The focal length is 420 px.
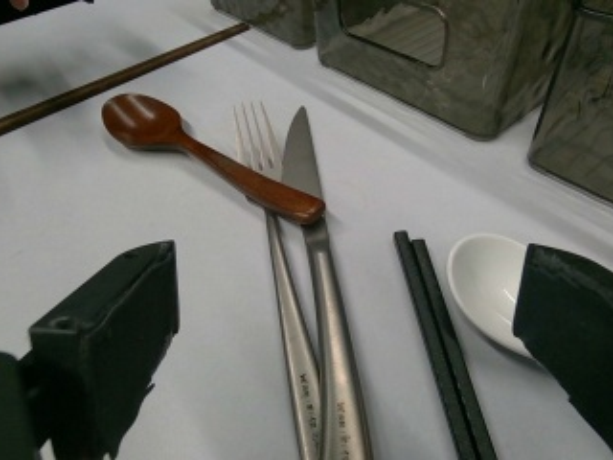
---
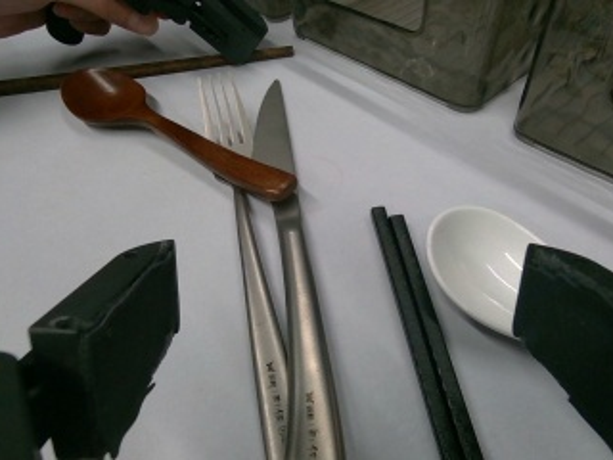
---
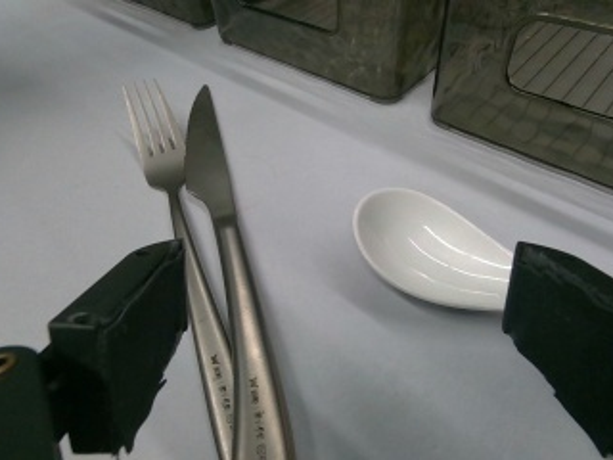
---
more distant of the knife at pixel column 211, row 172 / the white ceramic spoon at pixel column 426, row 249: the knife
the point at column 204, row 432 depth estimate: 12.6 centimetres
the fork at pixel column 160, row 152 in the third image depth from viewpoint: 21.8 centimetres
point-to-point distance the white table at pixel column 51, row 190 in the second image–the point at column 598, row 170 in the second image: 25.8 centimetres
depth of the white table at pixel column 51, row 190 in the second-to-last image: 21.3 centimetres
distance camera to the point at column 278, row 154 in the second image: 20.4 centimetres
